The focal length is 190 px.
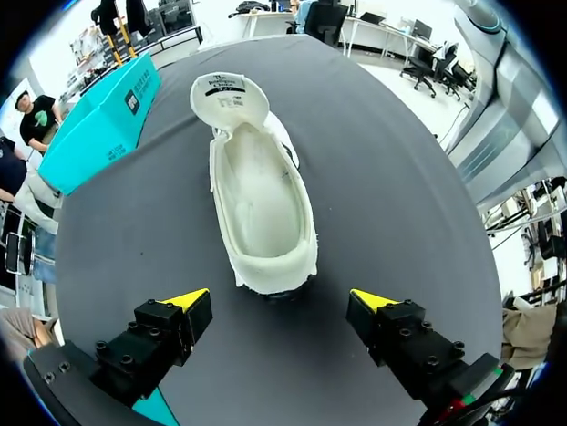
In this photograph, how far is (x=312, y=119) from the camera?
12.72 inches

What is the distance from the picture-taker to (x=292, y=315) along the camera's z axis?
196mm

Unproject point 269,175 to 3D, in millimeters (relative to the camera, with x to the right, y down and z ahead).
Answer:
(-13, -34, 174)

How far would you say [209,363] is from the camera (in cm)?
16.7

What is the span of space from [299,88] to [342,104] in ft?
0.346

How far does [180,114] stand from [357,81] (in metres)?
0.452

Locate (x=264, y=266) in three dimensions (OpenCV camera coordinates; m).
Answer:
(-0.011, 0.033, 0.114)

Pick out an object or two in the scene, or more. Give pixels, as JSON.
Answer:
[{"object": "white lace-up sneaker", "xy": [262, 192]}]

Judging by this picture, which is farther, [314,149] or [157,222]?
[314,149]

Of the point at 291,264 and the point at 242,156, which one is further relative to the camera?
the point at 242,156

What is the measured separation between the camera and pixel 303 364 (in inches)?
6.73

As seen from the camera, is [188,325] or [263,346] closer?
[188,325]

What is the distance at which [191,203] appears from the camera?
251 mm

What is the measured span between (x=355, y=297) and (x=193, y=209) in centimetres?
23.0

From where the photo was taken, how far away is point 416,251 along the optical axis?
0.225 m

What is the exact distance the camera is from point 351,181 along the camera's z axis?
26.8 centimetres

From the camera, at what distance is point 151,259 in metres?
0.217

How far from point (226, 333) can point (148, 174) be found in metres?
0.285
